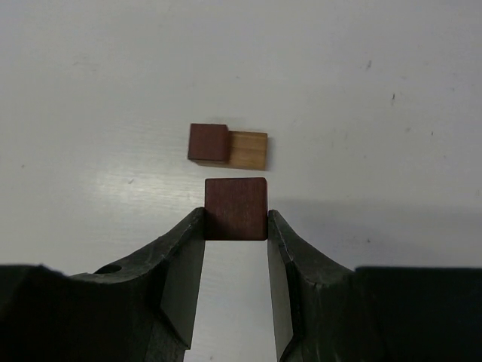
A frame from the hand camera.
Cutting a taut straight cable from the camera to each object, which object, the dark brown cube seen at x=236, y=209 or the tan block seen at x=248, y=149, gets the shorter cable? the dark brown cube
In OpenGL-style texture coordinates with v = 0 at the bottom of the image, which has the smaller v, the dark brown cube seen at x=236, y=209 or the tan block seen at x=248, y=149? the dark brown cube
